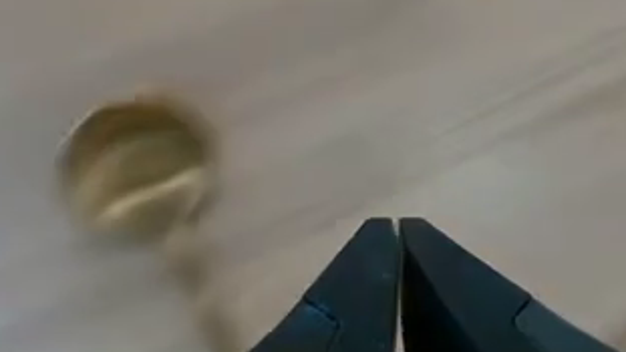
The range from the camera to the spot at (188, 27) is 0.192m.
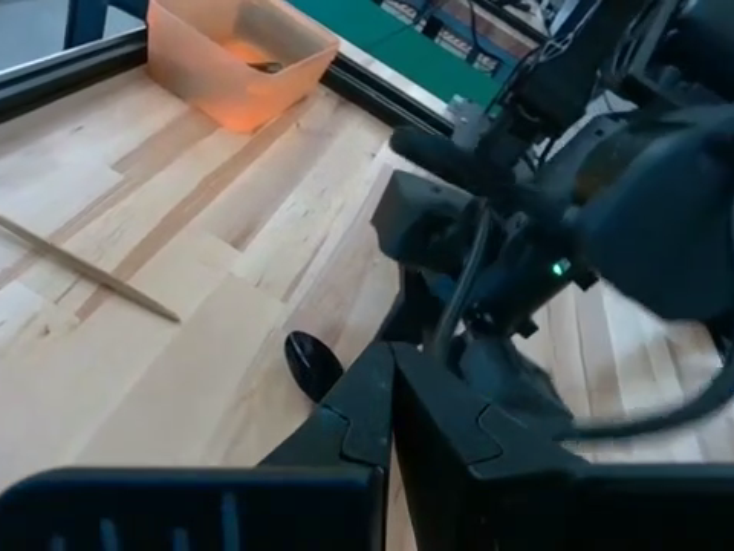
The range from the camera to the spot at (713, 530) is 0.037m.
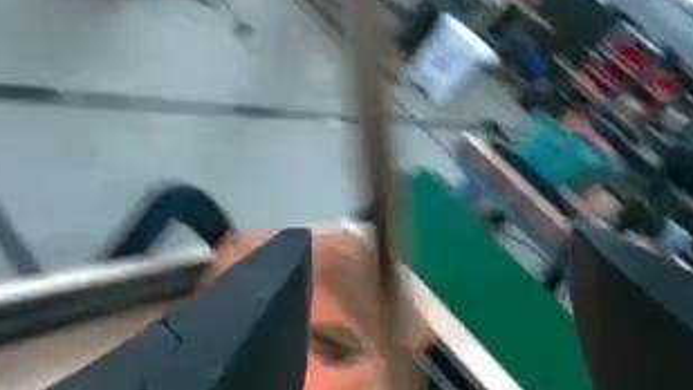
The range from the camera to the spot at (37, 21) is 2.759m.
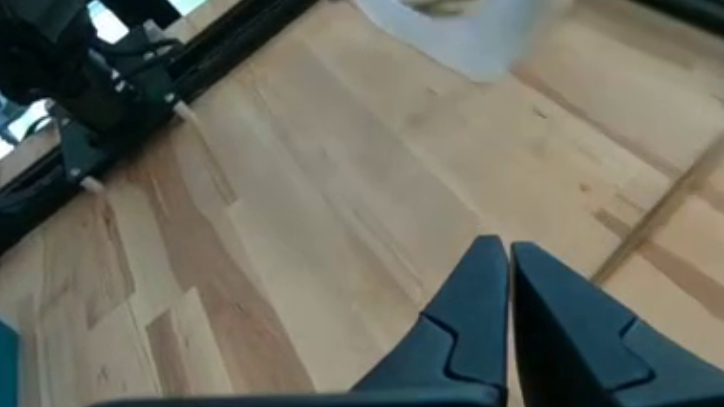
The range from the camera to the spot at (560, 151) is 0.365m.
